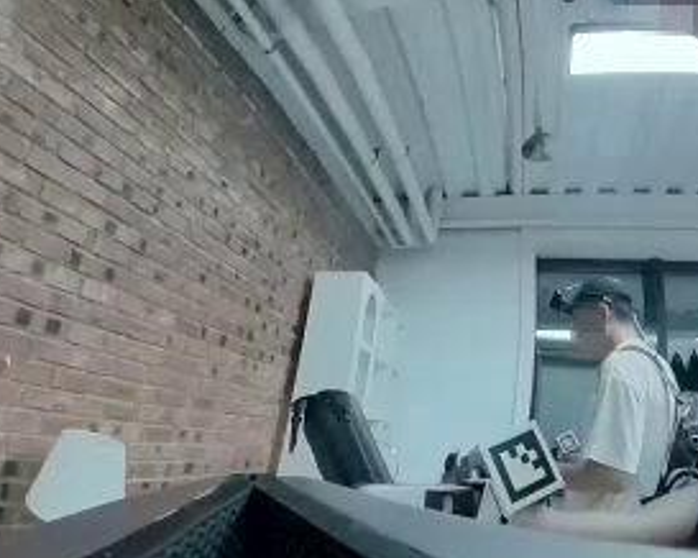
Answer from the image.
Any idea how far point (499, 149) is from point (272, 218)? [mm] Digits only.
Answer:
1740
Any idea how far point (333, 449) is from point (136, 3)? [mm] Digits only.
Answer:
1340
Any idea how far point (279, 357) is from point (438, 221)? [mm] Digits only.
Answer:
1744
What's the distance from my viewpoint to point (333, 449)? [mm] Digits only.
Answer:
342
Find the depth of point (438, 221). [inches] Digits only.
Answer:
116.4
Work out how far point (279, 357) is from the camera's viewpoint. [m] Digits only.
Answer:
1.763
